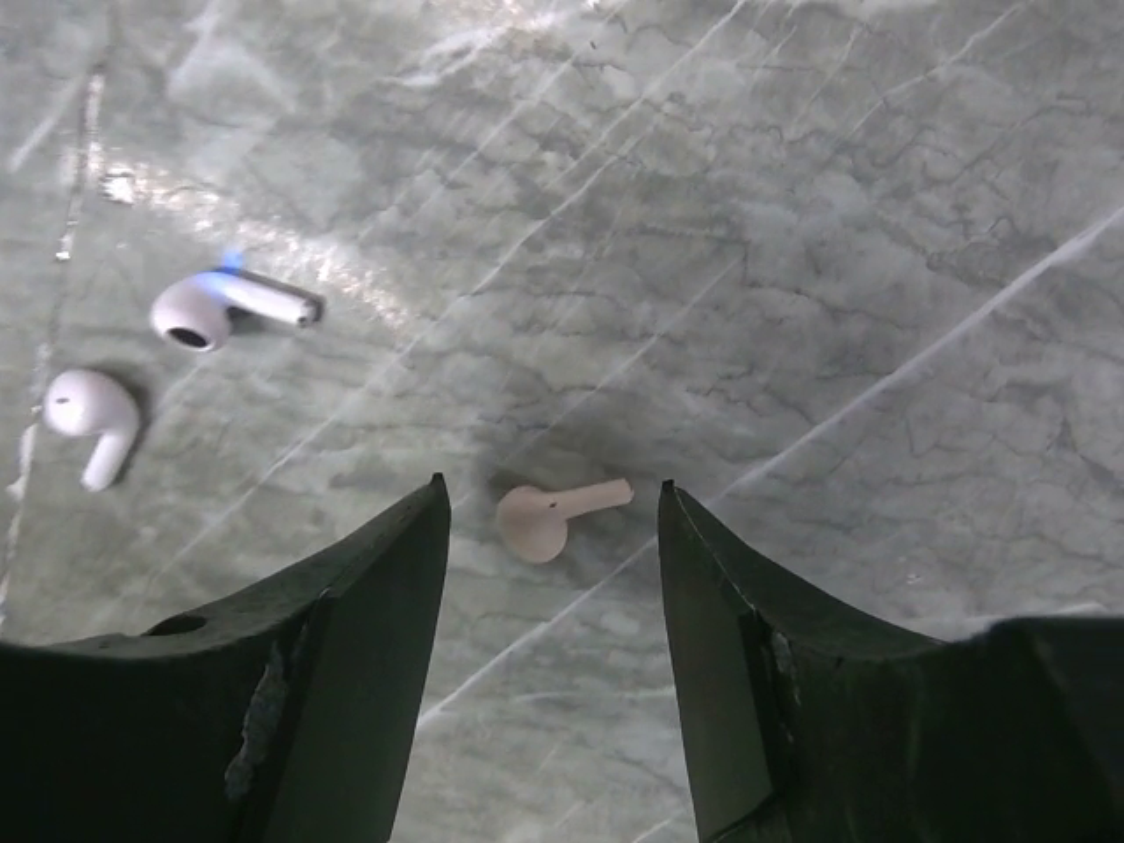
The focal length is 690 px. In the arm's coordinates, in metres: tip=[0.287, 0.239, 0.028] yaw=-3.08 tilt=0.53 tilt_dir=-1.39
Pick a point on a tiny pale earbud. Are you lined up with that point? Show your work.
Tiny pale earbud: pixel (88, 403)
Going straight down, the gripper lands at: (557, 473)
Offset right in the image ~ -0.102 m
Offset up in the image ~ 0.020 m
Image right, in the arm's axes = (cos(yaw), sin(yaw)) = (cos(-3.08), sin(-3.08)) = (-0.998, -0.062)
Image up, in the arm's axes = (-sin(yaw), cos(yaw)) = (0.062, -0.998)
Move = offset right * image right + offset up * image up = -0.102 * (-0.998, -0.062) + 0.020 * (0.062, -0.998) = (0.103, -0.014) m
Goal = tip + move = (0.287, 0.239) + (0.103, -0.014) = (0.390, 0.225) m
Distance to move = sqrt(0.103**2 + (-0.014)**2) = 0.104 m
Lined up (within 0.02 m)? 0.104 >= 0.02, so no
